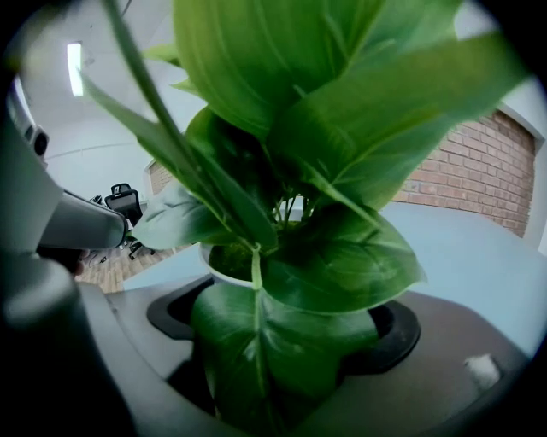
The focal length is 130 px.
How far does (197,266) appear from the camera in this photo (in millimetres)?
193

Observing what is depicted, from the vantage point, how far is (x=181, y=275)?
17.1 centimetres

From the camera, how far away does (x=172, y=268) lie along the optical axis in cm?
18.4

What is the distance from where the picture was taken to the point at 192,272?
0.178 metres

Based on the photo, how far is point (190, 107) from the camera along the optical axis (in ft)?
2.717
